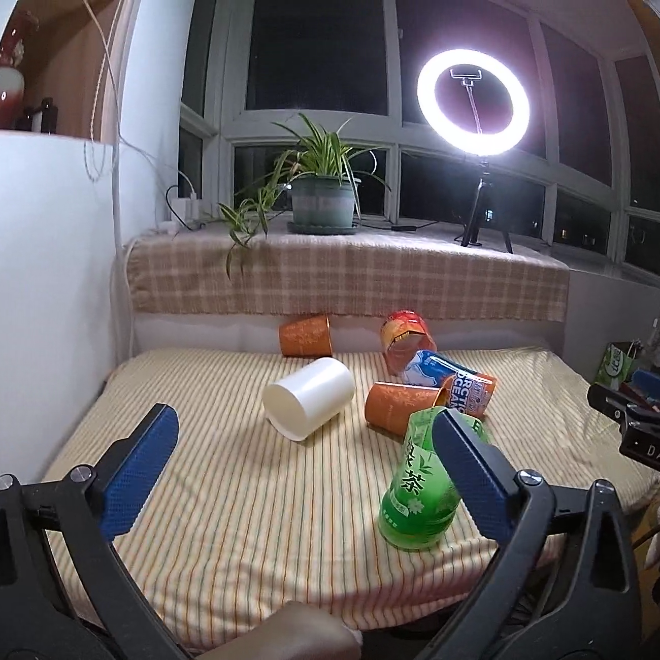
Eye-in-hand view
By the rule that equal-sized things look smaller with distance, which of two equal-sized objects at these positions would seem largest, the copper cup at (x=305, y=337) or the green cup at (x=421, y=500)?
A: the copper cup B: the green cup
B
If the rule is 'grab the green cup at (x=421, y=500) unless it is farther from the camera than the copper cup at (x=305, y=337)', should the green cup at (x=421, y=500) be grabbed?
A: no B: yes
B
If you widened the canvas to add room next to the green cup at (x=421, y=500) on the side away from the white cup at (x=307, y=397), which edge would you extend, right or left?
A: right B: left
A
If a cloth were dragged sideways across the view toward the right, which would be the final one it met, the green cup at (x=421, y=500) or the copper cup at (x=305, y=337)?
A: the green cup B: the copper cup
A
